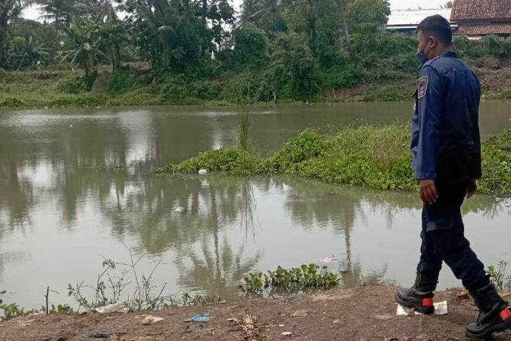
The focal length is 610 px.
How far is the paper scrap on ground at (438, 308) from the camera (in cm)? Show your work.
Edge pixels: (395, 311), (448, 307)
Actual span: about 29.5 cm
Span in the image = sqrt((448 - 395)^2 + (311 - 307)^2) = 53 px
Distance from the camera = focal length * actual span / span in the image = 610 * 29.5 / 53 = 339.5 cm
